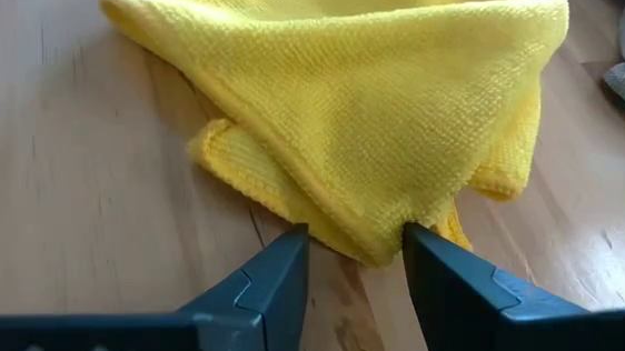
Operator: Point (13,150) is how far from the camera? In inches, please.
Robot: Its depth is about 4 in.
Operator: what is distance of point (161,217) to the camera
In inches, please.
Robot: Close to 4 in.
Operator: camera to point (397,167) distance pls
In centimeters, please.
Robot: Approximately 11 cm.
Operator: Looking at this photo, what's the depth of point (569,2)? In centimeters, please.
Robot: Point (569,2) sits about 23 cm away.
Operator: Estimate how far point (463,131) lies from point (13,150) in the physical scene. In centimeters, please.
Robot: 12 cm or so.
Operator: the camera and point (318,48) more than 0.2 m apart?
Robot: no
